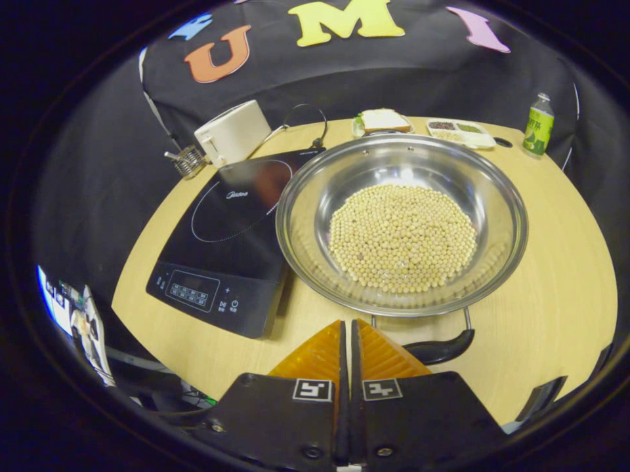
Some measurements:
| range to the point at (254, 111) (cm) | 53.0 |
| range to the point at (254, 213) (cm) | 29.3 |
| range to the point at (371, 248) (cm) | 23.8 |
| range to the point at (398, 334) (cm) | 18.4 |
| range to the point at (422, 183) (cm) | 27.1 |
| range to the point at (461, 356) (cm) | 14.1 |
